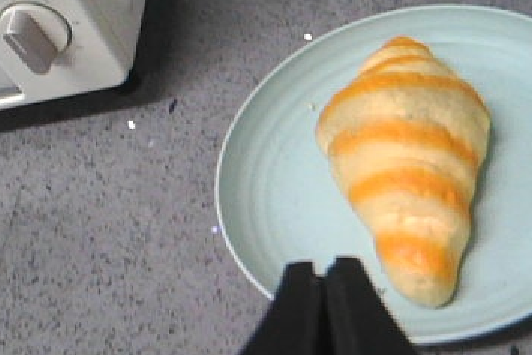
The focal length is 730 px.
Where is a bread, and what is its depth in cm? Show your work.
Pixel: (403, 134)
Opposite edges: (352, 207), (489, 131)
Apparent span = sqrt((489 - 352)^2 + (207 - 131)^2) = 157 px
Real span: about 7.5 cm
Distance = focal length * real span / apparent span = 730 * 7.5 / 157 = 34.9 cm
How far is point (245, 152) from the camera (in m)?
0.39
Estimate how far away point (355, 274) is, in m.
0.11
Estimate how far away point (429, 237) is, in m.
0.31
